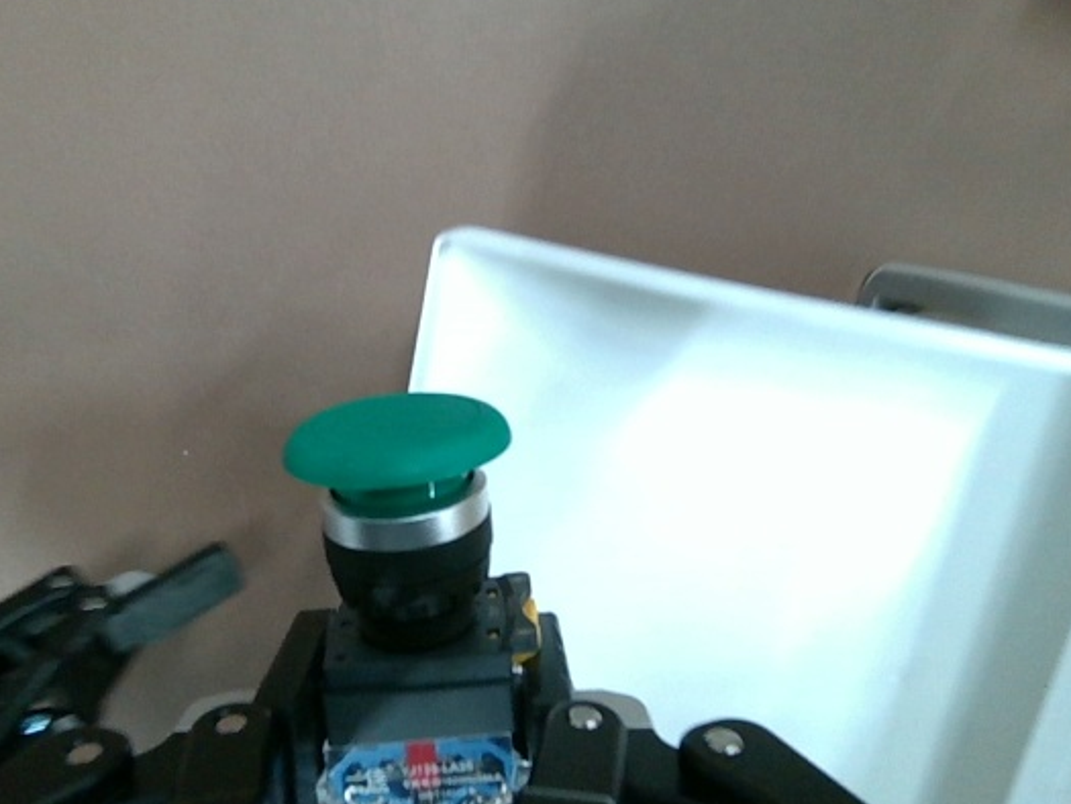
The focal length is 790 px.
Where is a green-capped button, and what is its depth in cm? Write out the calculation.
Pixel: (394, 454)
Edge pixels: (284, 455), (496, 455)
Span in the image = 496 - 284 = 212 px
True span ≈ 3.7 cm
Distance from the camera = focal length × true span / span in the image = 790 × 3.7 / 212 = 13.8 cm
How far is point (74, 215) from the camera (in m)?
0.309
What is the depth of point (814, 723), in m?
0.341
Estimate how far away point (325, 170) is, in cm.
30.9
